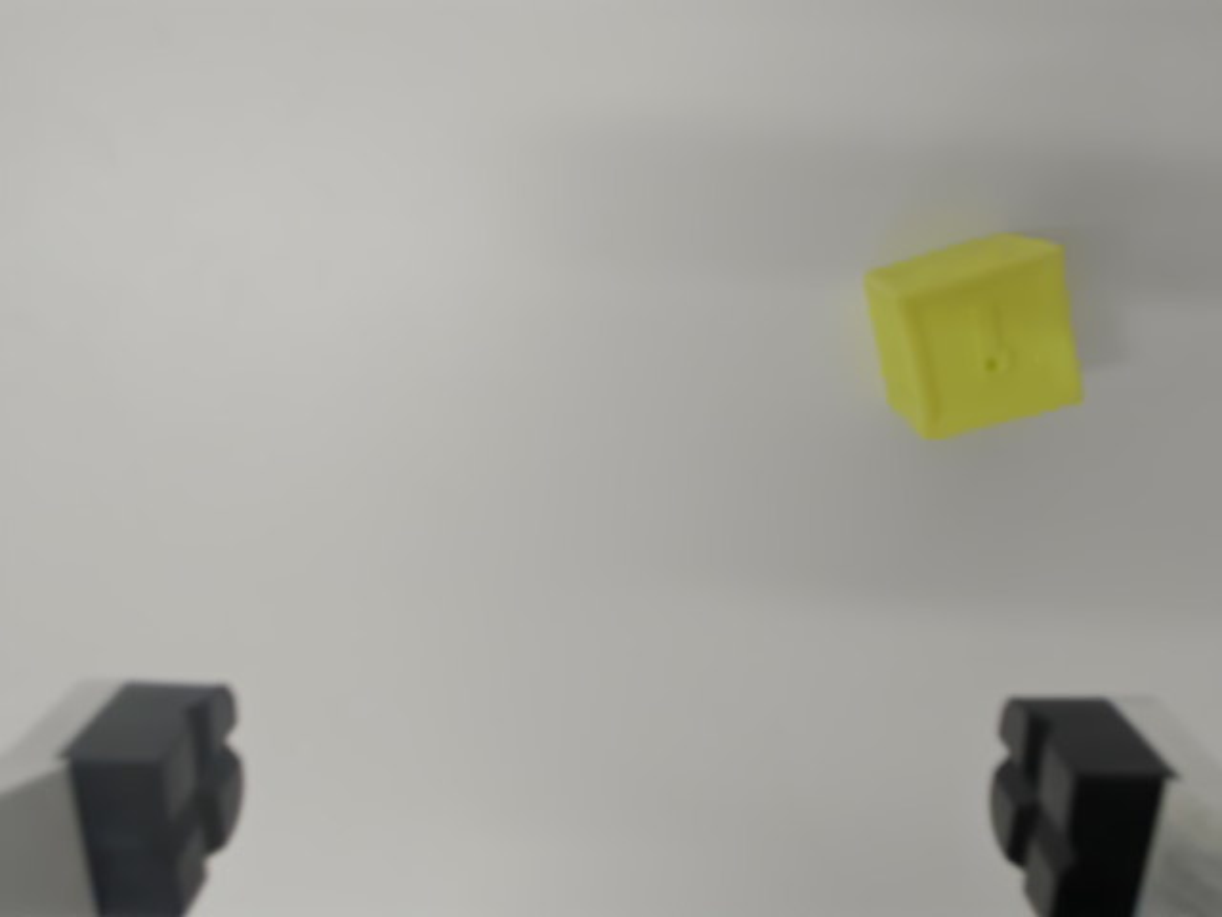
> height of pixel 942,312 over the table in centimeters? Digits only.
4.8
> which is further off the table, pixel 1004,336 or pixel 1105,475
pixel 1004,336
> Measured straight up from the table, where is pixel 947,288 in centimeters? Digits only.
4.9
